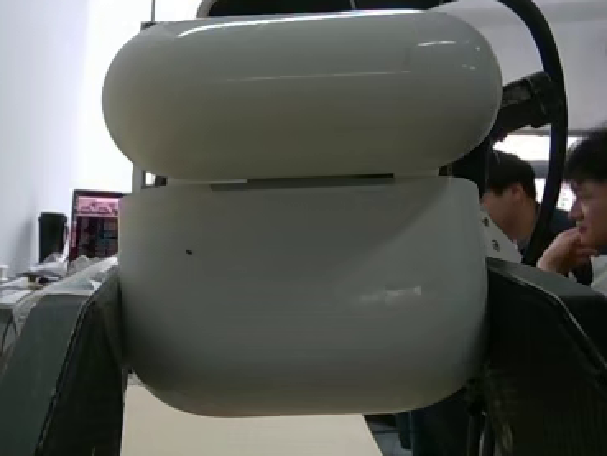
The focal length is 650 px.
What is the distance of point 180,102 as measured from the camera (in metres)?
0.081

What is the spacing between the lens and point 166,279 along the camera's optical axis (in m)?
0.089

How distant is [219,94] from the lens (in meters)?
0.081

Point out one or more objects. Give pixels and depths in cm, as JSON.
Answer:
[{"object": "white case", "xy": [303, 209], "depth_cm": 9.1}]

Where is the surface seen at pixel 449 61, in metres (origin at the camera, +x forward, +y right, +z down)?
(0.084, 0.018, -0.021)

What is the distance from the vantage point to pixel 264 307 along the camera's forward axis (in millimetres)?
88

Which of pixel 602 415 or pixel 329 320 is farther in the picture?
pixel 329 320

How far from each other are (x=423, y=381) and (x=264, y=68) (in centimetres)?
4.7

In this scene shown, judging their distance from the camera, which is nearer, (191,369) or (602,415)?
(602,415)

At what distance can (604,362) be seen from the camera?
7.0 centimetres

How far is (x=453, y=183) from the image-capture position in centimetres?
9.5

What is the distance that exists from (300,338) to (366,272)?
0.50 inches

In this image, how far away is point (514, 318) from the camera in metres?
0.090

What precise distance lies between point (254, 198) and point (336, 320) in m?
0.020

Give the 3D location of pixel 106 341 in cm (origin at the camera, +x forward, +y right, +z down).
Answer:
(8.5, -2.7, 1.5)

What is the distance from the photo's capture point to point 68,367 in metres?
0.068
